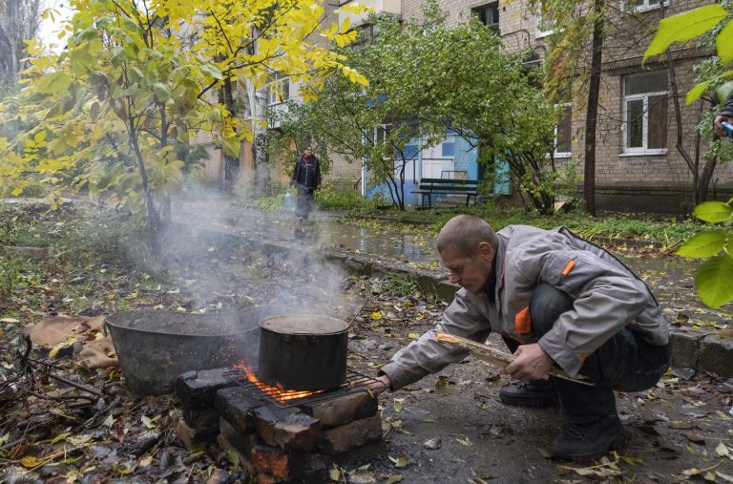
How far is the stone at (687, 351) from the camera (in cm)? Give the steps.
Endpoints: (686, 330), (686, 368)
True size ≈ 27.3 cm
Size in pixels = 368 - 330 = 38 px
Focal length ≈ 560 px
Distance = focal length · true size / size in pixels = 560 · 27.3 / 38 = 402.3 cm
